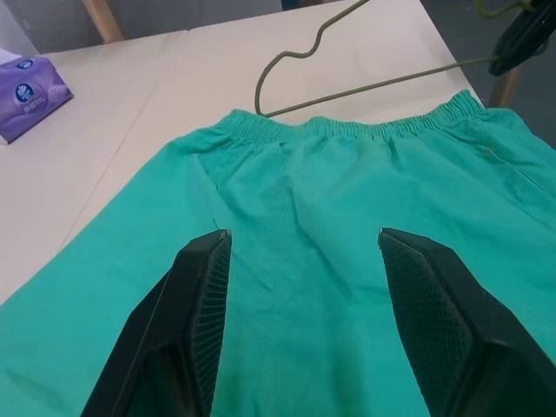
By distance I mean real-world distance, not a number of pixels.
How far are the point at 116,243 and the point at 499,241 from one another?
0.875 feet

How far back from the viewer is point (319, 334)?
0.624 feet

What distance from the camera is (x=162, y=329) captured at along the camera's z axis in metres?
0.062

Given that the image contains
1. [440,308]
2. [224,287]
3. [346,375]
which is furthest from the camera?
[346,375]

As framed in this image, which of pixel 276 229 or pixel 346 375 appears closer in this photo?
pixel 346 375

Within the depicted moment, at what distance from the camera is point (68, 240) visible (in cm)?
29.9

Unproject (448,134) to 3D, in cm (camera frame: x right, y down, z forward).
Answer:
(13.9, -6.2, 27.8)

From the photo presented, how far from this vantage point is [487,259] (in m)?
0.202

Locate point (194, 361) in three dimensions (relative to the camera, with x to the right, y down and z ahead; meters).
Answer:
(-0.016, 0.029, 0.064)

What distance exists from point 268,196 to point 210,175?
6.4 cm

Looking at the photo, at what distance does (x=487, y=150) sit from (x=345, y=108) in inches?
5.40

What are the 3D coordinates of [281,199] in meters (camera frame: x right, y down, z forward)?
(0.002, -0.008, 0.260)

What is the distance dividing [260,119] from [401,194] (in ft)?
0.501

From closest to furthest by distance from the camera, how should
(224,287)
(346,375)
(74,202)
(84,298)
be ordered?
1. (224,287)
2. (346,375)
3. (84,298)
4. (74,202)

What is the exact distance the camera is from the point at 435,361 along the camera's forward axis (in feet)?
0.231

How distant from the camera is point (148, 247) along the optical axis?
0.841 feet

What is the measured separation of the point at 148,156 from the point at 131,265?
0.148 m

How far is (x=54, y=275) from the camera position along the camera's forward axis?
264 millimetres

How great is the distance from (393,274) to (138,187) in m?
0.263

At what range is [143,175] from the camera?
0.312 metres

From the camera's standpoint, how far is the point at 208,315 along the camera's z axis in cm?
7.3

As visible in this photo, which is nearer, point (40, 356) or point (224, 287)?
point (224, 287)

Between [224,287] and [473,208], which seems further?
[473,208]
